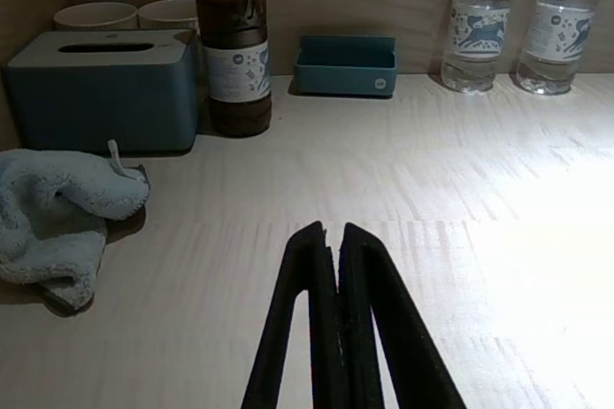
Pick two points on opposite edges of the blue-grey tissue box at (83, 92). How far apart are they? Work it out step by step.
Actual size ≈ 16.5 cm
Edge pixels: (7, 94), (195, 91)
Size in the image = √((195 - 7)² + (94 - 91)²) = 188 px
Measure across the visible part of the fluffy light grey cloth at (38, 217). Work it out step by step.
Actual size ≈ 10.3 cm
Edge pixels: (4, 279), (75, 152)
Size in the image = √((75 - 4)² + (279 - 152)²) = 145 px
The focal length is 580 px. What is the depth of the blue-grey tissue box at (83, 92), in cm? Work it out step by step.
Depth = focal length · actual size / size in the image = 580 · 16.5 / 188 = 50.9 cm
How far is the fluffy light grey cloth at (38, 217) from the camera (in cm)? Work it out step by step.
Depth = focal length · actual size / size in the image = 580 · 10.3 / 145 = 41.2 cm
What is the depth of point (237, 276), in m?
0.413
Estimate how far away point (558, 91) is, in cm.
65.9
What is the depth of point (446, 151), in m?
0.556
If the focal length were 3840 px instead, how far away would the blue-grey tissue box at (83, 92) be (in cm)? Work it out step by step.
Depth = focal length · actual size / size in the image = 3840 · 16.5 / 188 = 337.0 cm
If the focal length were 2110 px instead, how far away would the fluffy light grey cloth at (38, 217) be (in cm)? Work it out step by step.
Depth = focal length · actual size / size in the image = 2110 · 10.3 / 145 = 149.9 cm
